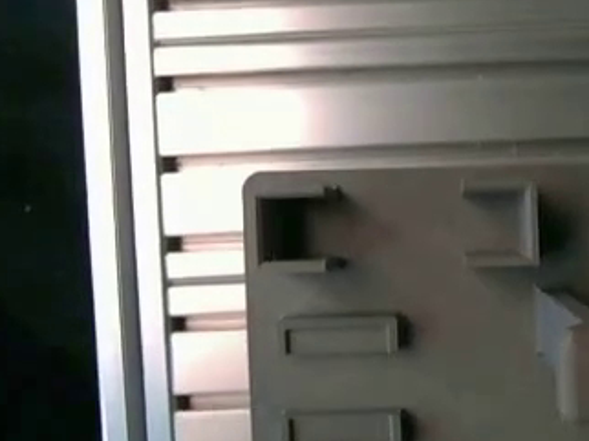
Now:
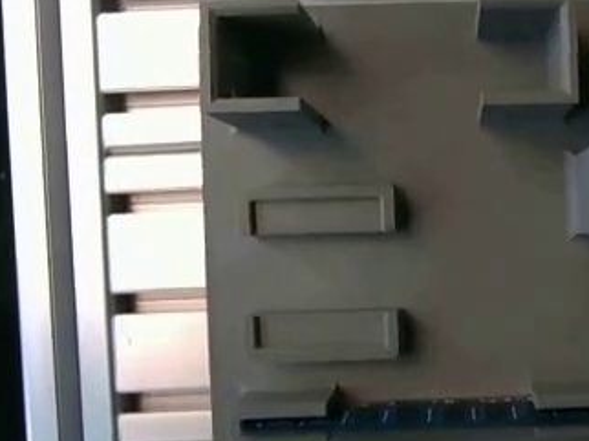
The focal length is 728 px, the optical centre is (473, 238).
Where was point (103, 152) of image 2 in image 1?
[166, 283]
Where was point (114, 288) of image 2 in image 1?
[175, 390]
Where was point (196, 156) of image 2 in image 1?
[240, 288]
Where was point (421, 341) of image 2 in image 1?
[419, 435]
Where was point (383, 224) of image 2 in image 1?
[388, 347]
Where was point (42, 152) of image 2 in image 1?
[118, 284]
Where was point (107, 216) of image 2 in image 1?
[169, 334]
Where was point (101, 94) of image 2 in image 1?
[164, 237]
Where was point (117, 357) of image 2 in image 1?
out of view
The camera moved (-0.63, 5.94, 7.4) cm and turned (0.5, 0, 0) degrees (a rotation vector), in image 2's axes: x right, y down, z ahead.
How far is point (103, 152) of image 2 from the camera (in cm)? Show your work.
Same point in image 1: (166, 283)
Lens distortion: small
With the camera's turn undone = (166, 283) rotated by (-0.5, 0, 0) degrees = (166, 289)
Parallax in y = 289 - 152 = 137 px
Pixels from centre = 289 - 238 = 51 px
Depth = (focal length * move down - pixels from centre * move ahead) / parallax = (728 * 5.94 - 51 * 7.4) / 137 = (4324.32 - 377.4) / 137 = 3946.92 / 137 = 28.8 cm
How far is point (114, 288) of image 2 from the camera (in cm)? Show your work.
Same point in image 1: (175, 390)
Lens distortion: small
With the camera's turn undone = (175, 390) rotated by (-0.5, 0, 0) degrees = (174, 397)
Parallax in y = 397 - 288 = 109 px
Pixels from centre = 397 - 238 = 159 px
Depth = (focal length * move down - pixels from centre * move ahead) / parallax = (728 * 5.94 - 159 * 7.4) / 109 = (4324.32 - 1176.6) / 109 = 3147.72 / 109 = 28.9 cm
